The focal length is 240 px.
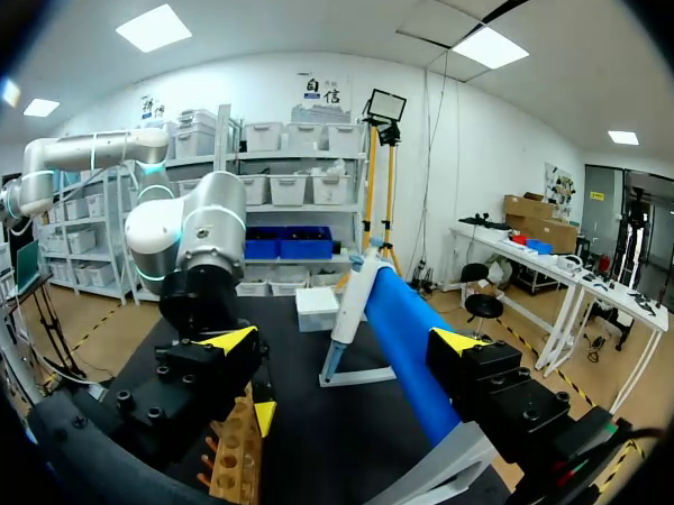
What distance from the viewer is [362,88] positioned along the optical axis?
6.710ft

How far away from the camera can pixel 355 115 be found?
2.126 meters

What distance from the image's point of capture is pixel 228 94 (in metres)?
1.870

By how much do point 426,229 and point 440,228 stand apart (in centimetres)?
20.3

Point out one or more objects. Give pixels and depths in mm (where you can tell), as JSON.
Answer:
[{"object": "blue pipette", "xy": [355, 302], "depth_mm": 287}, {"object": "rack", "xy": [237, 457]}]

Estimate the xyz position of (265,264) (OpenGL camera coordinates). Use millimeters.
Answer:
(-673, -112, -2171)

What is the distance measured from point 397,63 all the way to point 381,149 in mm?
1143

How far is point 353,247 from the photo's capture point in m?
2.251

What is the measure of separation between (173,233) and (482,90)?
141.00 inches

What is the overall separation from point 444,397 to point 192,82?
3.042 m

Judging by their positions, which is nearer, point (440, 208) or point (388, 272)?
point (388, 272)

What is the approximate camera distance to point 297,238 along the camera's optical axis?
211.3 cm

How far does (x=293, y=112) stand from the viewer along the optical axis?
2.030 m

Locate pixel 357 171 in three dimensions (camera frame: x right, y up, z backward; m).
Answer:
(0.193, 0.769, -2.147)

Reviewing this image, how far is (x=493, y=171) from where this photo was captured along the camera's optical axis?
8.194 ft

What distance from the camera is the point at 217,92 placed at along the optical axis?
183.8 centimetres

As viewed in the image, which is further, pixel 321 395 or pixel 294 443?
pixel 321 395

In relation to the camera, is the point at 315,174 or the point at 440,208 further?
the point at 440,208
